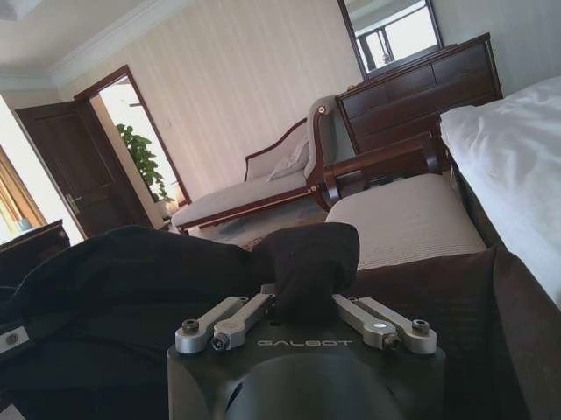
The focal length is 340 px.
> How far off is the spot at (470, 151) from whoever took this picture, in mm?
Close to 802 mm.
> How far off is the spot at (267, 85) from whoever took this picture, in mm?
Close to 3468 mm.
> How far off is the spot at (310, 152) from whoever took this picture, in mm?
Close to 2847 mm.
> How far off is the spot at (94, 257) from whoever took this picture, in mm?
Close to 273 mm.
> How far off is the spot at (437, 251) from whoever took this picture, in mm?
Close to 813 mm.
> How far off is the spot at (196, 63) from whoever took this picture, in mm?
Close to 3593 mm.
